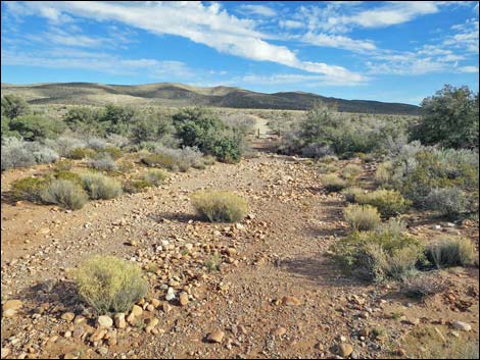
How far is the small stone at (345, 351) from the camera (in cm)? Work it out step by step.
Opposite edges: (338, 350), (353, 350)
Real span ≈ 15.0 cm
Apparent span = 353 - 338 = 15 px
Focal length ≈ 350 px
Distance = focal length × real span / apparent span = 350 × 15.0 / 15 = 350.0 cm
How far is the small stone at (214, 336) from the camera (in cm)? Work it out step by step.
Opposite edges: (206, 336), (224, 336)
Real span ≈ 19.1 cm
Apparent span = 224 - 206 = 18 px
Distance = focal length × real span / apparent span = 350 × 19.1 / 18 = 371.4 cm
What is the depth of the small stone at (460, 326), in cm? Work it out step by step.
Opposite edges: (451, 323), (471, 328)
Real span ≈ 22.5 cm
Apparent span = √((471 - 451)² + (328 - 323)²) = 21 px
Distance = focal length × real span / apparent span = 350 × 22.5 / 21 = 375.0 cm
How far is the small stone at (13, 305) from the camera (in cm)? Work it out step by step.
Opposite edges: (2, 305), (22, 304)
Real span ≈ 24.6 cm
Apparent span = √((22 - 2)² + (305 - 304)²) = 20 px
Distance = focal length × real span / apparent span = 350 × 24.6 / 20 = 430.5 cm
